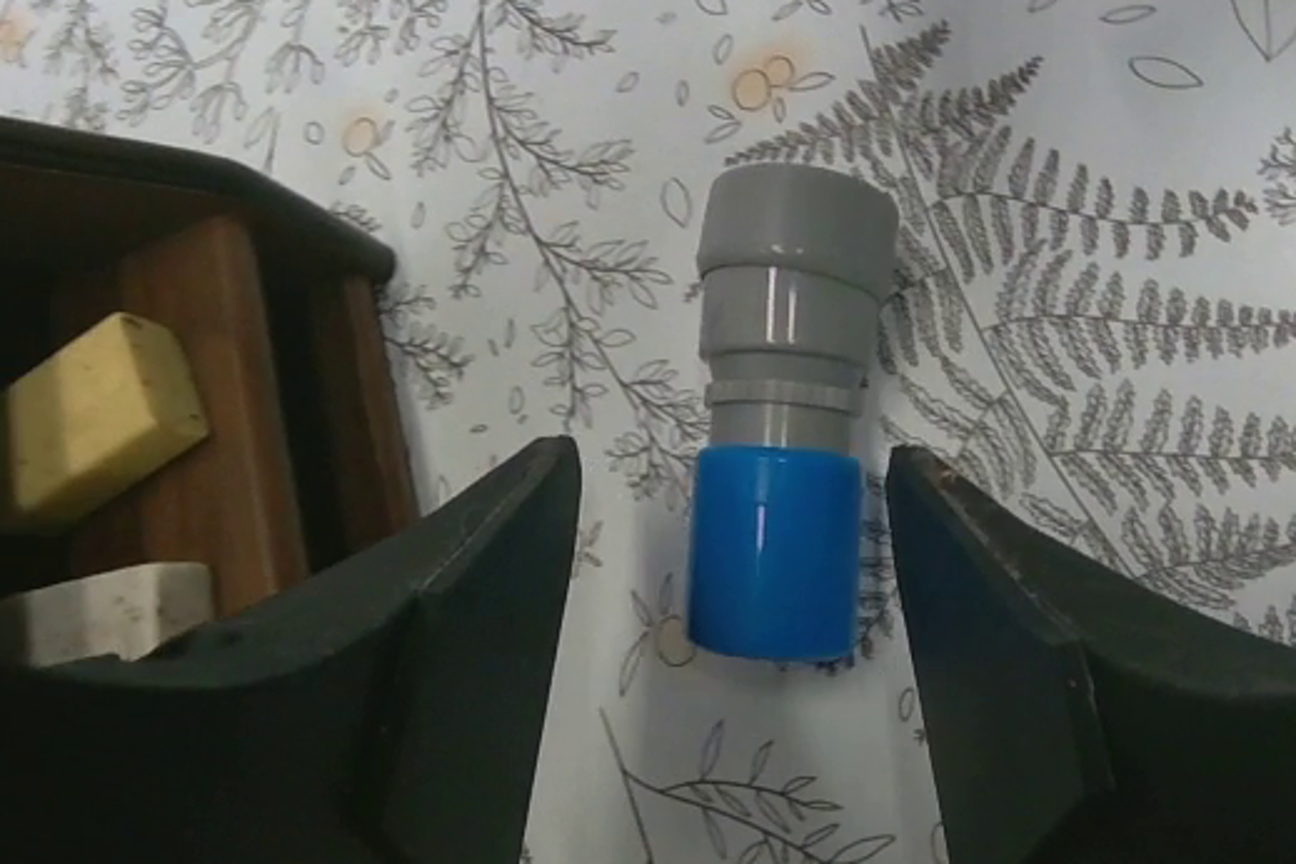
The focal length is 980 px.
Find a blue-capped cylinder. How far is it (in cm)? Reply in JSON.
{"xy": [795, 248], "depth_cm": 14.7}
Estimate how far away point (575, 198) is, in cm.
20.2
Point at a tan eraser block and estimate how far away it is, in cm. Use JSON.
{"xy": [91, 423], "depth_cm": 15.0}
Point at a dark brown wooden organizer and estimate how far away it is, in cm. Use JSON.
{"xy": [86, 225], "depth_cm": 16.4}
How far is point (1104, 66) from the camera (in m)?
0.17
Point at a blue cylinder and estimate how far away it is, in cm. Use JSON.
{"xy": [772, 575], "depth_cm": 14.1}
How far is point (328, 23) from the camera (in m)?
0.23
